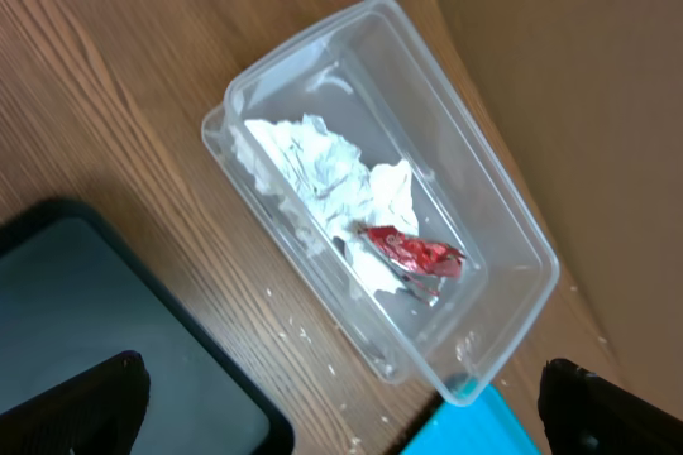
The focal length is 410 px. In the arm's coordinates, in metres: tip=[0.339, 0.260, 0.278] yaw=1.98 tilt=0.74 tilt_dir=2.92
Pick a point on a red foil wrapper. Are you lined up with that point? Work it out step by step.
Red foil wrapper: at (421, 257)
Going straight down, the gripper lands at: (182, 302)
Offset right in the image ≈ 0.217 m
Offset up in the image ≈ 0.042 m
Image right, in the arm's axes = (cos(yaw), sin(yaw)) = (cos(1.98), sin(1.98)) = (-0.398, 0.917)
Image up, in the arm's axes = (-sin(yaw), cos(yaw)) = (-0.917, -0.398)
Move = offset right × image right + offset up × image up = 0.217 × (-0.398, 0.917) + 0.042 × (-0.917, -0.398) = (-0.125, 0.182) m
New position = tip + move = (0.339, 0.260) + (-0.125, 0.182) = (0.214, 0.442) m
Length of the move = √((-0.125)² + 0.182²) = 0.221 m
Lined up (within 0.02 m)? 0.221 ≥ 0.02, so no
